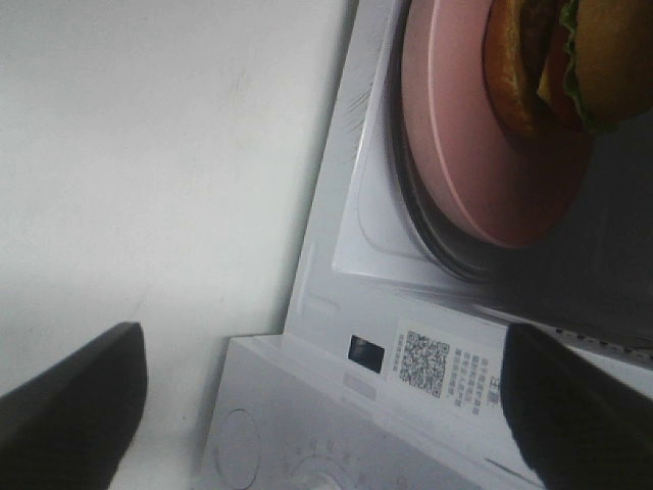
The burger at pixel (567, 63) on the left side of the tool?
nope
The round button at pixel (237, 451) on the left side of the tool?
yep
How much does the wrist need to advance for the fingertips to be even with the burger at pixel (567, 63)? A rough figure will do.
18 centimetres
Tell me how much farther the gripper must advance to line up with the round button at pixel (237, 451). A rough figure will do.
10 centimetres
